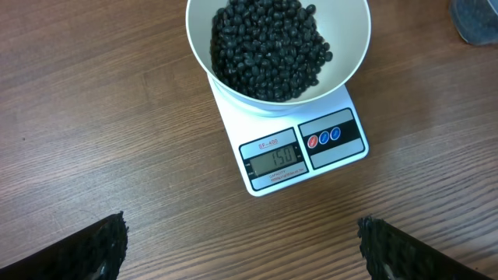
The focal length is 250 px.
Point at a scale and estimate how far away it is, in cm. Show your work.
Position in the image: (291, 146)
Opposite edges: (229, 138), (349, 97)
Apparent span = sqrt((349 - 229)**2 + (138 - 97)**2) = 127 px
True span ~ 15.0 cm
Distance = focal length * true span / apparent span = 250 * 15.0 / 127 = 29.5 cm
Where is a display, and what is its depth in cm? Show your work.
Position in the image: (267, 162)
Opposite edges: (253, 168), (294, 152)
Apparent span = sqrt((294 - 253)**2 + (168 - 152)**2) = 44 px
True span ~ 5.1 cm
Distance = focal length * true span / apparent span = 250 * 5.1 / 44 = 29.0 cm
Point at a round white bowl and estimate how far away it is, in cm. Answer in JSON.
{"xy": [341, 15], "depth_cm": 26.2}
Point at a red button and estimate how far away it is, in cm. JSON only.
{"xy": [313, 139], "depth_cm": 29.3}
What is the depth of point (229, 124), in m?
0.290
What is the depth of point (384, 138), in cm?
31.6
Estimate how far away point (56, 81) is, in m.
0.319
